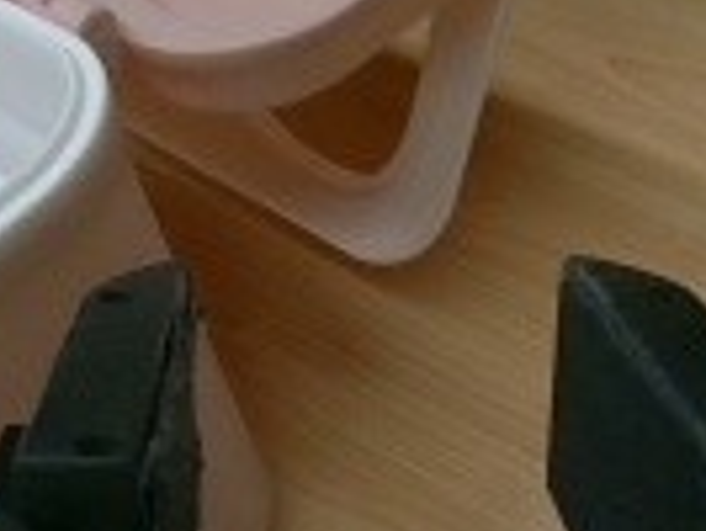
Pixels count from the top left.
Judging by eye, the spot at 613,305 is 9.3cm from the camera.
The range from the camera to the spot at 151,374 is 8.2cm.
The spot at 236,459 appears at a camera distance of 24.1cm.
From the viewpoint of this photo, the spot at 443,507 is 26.6cm away.
From the viewpoint of this photo, the spot at 241,252 is 32.8cm away.
Of the spot at 151,496 and the spot at 443,140, nearest the camera position is the spot at 151,496.
The actual distance between the spot at 151,374 and the spot at 236,459 is close to 16.3cm.
